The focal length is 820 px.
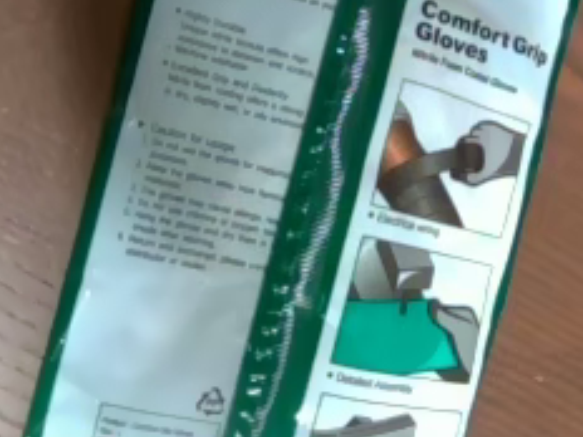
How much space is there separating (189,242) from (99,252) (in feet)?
0.082

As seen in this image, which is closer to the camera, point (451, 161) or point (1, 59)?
point (1, 59)

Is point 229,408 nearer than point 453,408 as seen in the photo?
Yes

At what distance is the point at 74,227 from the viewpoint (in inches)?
9.34

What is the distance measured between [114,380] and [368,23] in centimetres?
12.5

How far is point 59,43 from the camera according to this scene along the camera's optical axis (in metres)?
0.229

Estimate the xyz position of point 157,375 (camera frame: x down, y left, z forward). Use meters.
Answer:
(0.044, 0.038, 0.235)

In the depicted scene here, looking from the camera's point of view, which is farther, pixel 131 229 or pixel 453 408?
pixel 453 408

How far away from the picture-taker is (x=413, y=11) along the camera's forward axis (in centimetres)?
23.9

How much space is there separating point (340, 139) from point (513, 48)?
0.065m

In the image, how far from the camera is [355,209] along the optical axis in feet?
0.787

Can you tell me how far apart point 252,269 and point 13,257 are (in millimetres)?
67

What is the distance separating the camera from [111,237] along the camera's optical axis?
231mm

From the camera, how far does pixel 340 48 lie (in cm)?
23.5

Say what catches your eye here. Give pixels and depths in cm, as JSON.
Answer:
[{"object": "pack", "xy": [343, 184], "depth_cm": 23.9}]

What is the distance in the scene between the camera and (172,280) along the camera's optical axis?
0.234 m

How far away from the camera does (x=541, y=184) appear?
27.6 cm

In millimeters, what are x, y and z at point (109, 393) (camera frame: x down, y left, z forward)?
(48, 50, 233)
